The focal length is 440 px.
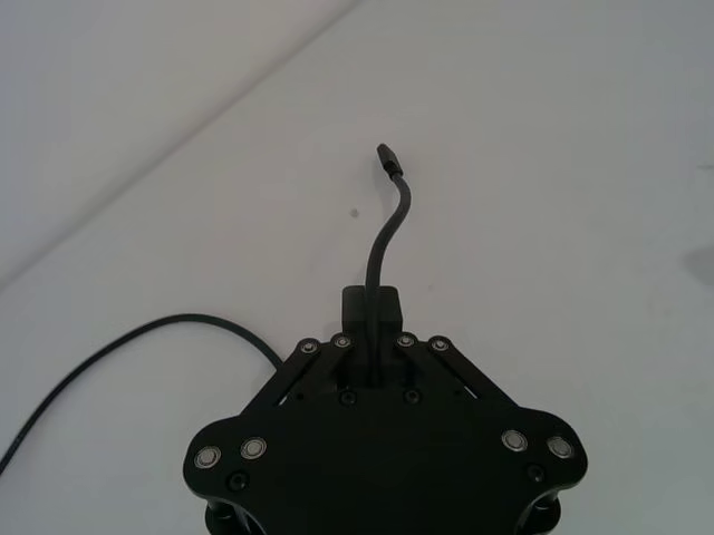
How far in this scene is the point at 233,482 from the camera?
9.5 centimetres

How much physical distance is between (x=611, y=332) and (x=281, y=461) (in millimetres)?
141

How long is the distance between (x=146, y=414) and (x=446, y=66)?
0.275 m

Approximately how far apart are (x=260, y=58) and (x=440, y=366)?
31.9cm

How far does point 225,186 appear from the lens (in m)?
0.308

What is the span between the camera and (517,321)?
0.189 metres

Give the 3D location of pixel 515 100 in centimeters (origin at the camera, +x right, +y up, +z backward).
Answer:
(8.8, 9.6, -24.5)

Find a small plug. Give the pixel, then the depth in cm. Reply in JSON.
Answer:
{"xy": [385, 156], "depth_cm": 24.6}

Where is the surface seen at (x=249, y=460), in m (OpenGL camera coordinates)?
(-0.024, -0.042, -0.097)

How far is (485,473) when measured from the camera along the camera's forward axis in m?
0.092

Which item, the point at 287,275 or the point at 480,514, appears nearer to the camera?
the point at 480,514

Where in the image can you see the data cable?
[385, 229]

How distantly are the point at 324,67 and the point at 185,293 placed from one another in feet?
0.638

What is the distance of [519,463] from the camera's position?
0.311ft

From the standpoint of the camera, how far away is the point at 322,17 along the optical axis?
0.361 meters

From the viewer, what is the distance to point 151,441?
0.233 meters

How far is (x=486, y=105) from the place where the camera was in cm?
25.1

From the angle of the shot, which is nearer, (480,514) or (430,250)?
(480,514)

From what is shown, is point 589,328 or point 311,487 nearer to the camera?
point 311,487
